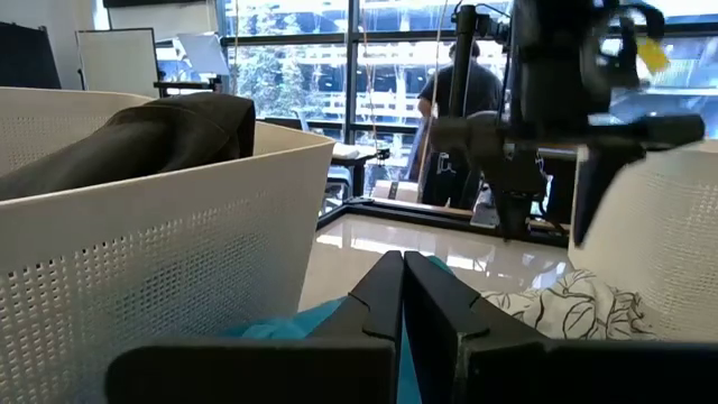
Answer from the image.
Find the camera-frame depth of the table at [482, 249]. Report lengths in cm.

about 68.4 cm

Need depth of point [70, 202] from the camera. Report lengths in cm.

about 14.1 cm

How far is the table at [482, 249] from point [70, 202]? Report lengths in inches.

about 25.5 in

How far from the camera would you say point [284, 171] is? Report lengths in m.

about 0.268 m

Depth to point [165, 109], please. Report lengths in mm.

about 246 mm

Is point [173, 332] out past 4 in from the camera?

yes

